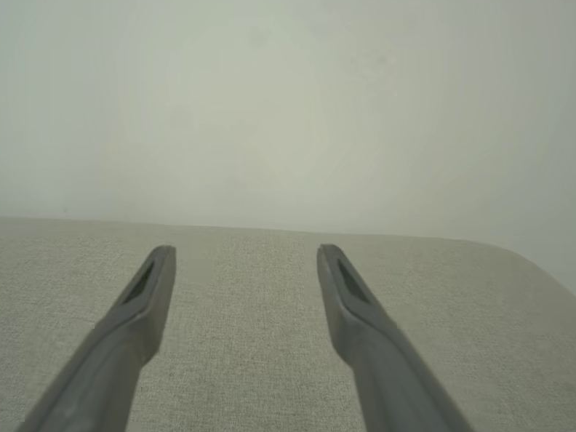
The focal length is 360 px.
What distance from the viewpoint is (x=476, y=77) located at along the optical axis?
53.9 centimetres

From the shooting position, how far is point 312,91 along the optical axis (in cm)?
52.6

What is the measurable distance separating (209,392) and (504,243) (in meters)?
0.627

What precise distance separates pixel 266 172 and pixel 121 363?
1.689 feet

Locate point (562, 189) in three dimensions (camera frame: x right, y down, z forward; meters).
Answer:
(0.460, -0.045, 0.629)

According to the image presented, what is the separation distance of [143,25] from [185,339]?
43.0cm

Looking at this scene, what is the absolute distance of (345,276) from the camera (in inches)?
3.67

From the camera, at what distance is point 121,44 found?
1.557 ft

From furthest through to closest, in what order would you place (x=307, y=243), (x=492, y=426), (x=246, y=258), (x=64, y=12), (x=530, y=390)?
(x=64, y=12) > (x=307, y=243) > (x=246, y=258) > (x=530, y=390) > (x=492, y=426)

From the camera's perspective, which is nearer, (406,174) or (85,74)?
(85,74)

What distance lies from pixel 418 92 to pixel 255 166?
0.265 m

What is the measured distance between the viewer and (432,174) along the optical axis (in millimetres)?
598

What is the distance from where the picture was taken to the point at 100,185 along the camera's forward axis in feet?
1.840

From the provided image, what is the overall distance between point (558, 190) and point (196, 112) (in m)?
0.611

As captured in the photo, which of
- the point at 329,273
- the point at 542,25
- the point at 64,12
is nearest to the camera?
the point at 329,273

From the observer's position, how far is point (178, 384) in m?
0.219

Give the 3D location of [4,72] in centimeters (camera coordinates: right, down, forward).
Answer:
(-41.0, -20.9, 47.3)

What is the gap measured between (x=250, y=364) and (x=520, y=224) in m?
0.601

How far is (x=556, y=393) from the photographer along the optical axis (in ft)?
0.861

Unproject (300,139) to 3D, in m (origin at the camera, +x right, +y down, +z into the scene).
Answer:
(0.019, -0.118, 0.555)

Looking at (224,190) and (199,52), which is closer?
(199,52)

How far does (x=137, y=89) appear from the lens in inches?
19.78
